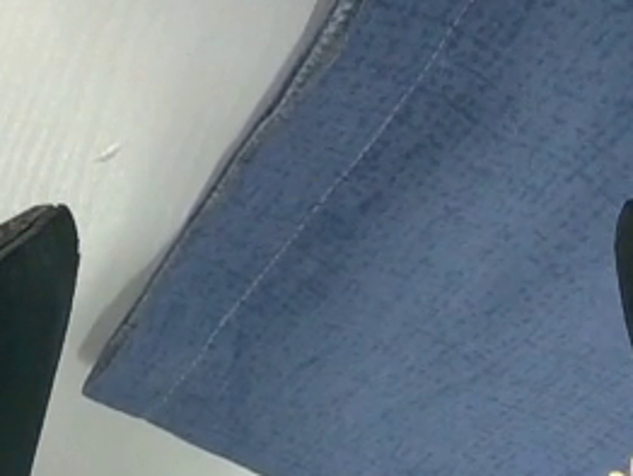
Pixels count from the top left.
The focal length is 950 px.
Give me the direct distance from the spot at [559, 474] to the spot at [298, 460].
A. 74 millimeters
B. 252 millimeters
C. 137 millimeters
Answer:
A. 74 millimeters
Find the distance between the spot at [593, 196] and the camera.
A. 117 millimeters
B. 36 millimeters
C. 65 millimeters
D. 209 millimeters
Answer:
D. 209 millimeters
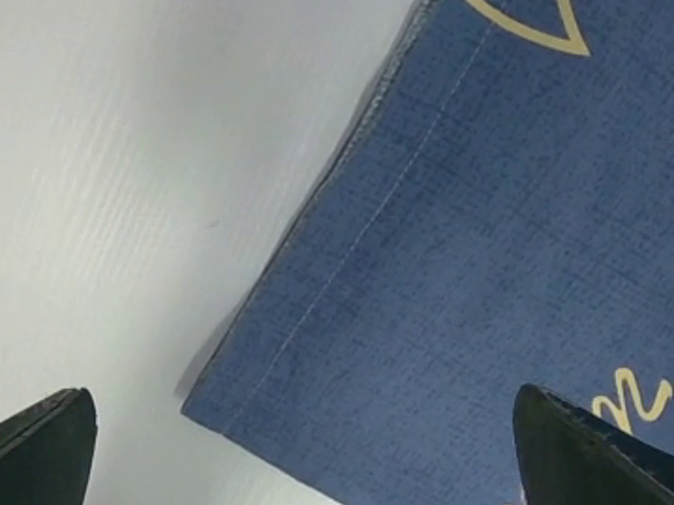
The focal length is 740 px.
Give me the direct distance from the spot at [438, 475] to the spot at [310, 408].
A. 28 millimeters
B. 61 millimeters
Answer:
B. 61 millimeters
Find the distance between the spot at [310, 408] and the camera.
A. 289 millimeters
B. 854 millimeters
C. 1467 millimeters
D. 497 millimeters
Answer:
A. 289 millimeters
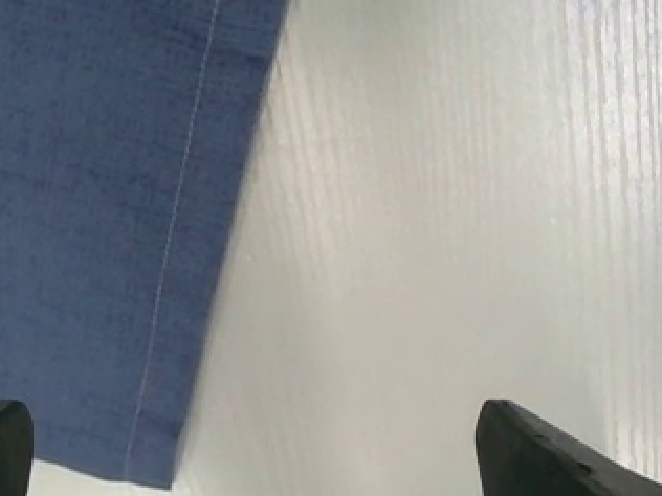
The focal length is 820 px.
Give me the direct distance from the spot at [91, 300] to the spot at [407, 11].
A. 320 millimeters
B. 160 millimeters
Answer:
B. 160 millimeters
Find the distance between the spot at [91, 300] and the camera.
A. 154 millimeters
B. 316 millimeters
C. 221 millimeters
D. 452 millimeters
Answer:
B. 316 millimeters
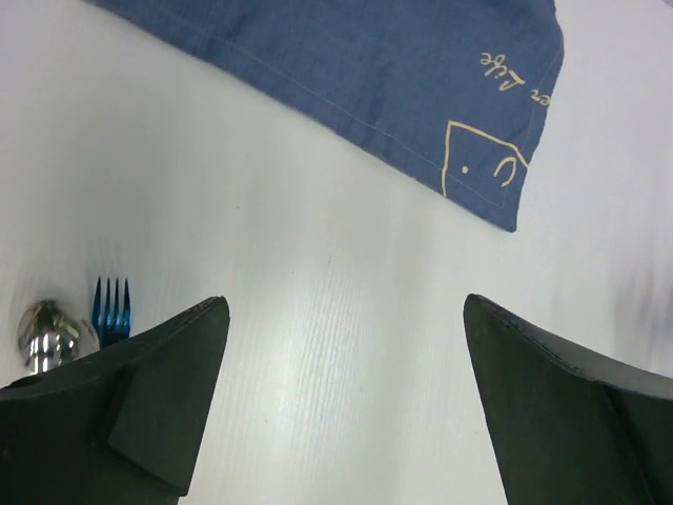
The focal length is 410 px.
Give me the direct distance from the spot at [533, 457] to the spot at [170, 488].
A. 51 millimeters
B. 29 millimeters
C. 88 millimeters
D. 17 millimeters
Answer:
C. 88 millimeters
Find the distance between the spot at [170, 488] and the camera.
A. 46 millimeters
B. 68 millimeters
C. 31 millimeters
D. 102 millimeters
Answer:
D. 102 millimeters
